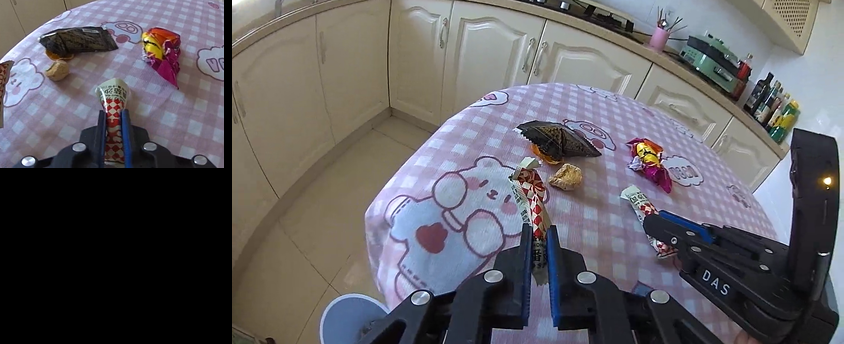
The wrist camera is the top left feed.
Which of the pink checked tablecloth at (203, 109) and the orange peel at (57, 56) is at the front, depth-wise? pink checked tablecloth
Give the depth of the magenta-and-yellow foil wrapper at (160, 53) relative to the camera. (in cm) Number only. 14
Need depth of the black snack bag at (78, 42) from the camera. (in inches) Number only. 7
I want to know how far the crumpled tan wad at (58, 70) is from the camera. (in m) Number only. 0.16
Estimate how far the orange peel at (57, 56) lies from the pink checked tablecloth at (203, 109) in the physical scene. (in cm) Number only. 17
